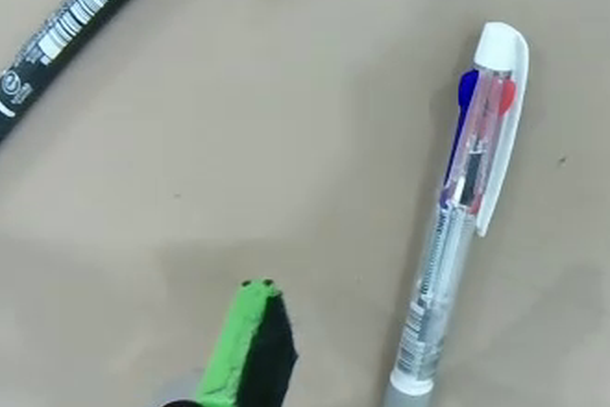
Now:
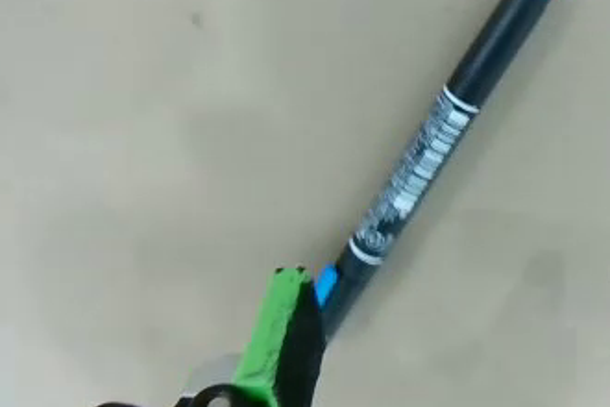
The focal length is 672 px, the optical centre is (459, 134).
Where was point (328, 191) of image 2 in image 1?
out of view
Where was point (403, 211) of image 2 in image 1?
[48, 58]
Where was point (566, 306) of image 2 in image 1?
[211, 279]
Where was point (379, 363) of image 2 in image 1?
out of view
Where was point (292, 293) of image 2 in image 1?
on the gripper
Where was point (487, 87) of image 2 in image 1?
out of view
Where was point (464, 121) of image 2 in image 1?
out of view
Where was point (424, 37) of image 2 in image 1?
out of view
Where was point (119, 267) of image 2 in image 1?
out of view
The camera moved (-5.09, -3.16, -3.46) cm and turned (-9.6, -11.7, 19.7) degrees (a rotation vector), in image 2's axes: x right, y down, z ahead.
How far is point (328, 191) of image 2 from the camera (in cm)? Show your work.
In image 1: out of view, so can't triangulate
Depth by eye ≈ 17.9 cm
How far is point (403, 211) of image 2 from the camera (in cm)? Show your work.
In image 1: (48, 58)
Lens distortion: too large to triangulate
Depth by eye ≈ 17.2 cm
